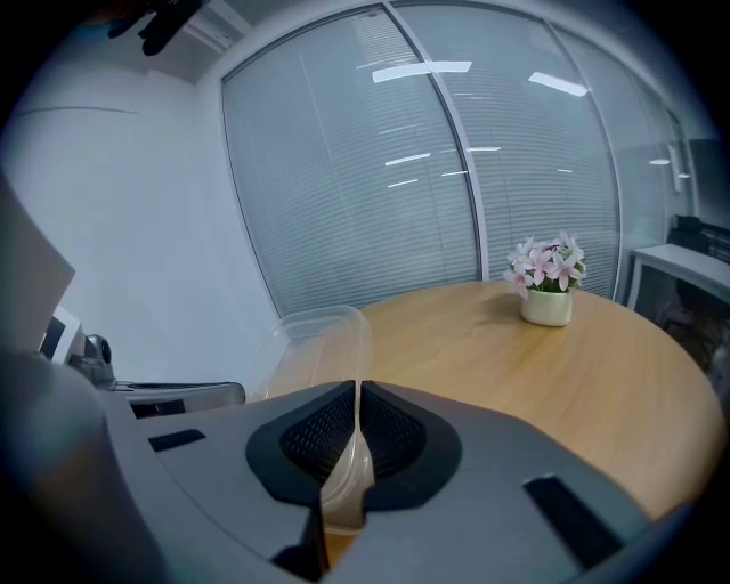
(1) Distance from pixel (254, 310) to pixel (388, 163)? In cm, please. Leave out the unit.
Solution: 101.8
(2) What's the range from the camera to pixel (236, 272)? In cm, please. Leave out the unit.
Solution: 82.3
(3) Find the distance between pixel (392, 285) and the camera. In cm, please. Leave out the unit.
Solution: 77.4
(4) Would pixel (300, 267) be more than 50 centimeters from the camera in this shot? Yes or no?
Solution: yes
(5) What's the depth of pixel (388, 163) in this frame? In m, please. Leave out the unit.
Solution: 0.590
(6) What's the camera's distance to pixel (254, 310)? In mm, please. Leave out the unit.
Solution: 913
